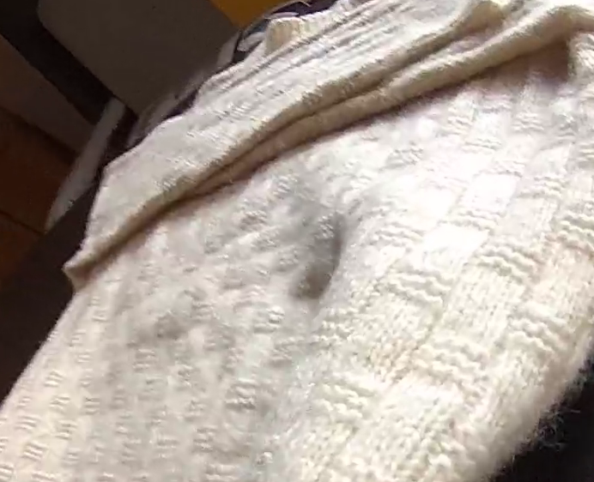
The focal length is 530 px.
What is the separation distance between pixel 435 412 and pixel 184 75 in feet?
3.929

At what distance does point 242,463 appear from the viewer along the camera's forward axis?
0.599 feet

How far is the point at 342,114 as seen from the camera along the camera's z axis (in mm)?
281

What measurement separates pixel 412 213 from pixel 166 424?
0.154 meters

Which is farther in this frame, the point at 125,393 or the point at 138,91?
the point at 138,91

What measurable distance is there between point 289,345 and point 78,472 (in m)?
0.148

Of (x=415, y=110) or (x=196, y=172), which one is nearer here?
(x=415, y=110)

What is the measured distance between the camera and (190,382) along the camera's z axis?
0.240 m

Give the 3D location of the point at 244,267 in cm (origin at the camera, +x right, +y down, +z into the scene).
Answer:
(-2.7, 1.3, 27.1)

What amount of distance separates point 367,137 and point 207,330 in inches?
4.93

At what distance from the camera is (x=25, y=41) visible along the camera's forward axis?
3.994 feet

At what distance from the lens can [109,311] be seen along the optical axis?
35.9 centimetres

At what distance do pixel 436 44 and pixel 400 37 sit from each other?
0.030m

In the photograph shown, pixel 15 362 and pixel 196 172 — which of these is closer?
pixel 196 172

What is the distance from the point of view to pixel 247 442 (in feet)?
0.616

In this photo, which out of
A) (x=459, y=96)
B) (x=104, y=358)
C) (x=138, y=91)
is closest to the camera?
(x=459, y=96)

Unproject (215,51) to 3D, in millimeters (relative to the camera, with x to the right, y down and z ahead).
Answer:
(-162, -417, 1081)

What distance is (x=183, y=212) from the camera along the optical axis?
36.6cm

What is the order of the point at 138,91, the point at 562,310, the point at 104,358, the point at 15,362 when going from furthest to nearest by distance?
the point at 138,91
the point at 15,362
the point at 104,358
the point at 562,310

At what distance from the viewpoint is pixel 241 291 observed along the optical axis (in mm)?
259

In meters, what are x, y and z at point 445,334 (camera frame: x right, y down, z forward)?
(0.033, 0.020, 0.114)

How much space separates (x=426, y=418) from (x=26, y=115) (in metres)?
1.837

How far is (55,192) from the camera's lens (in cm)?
161.5
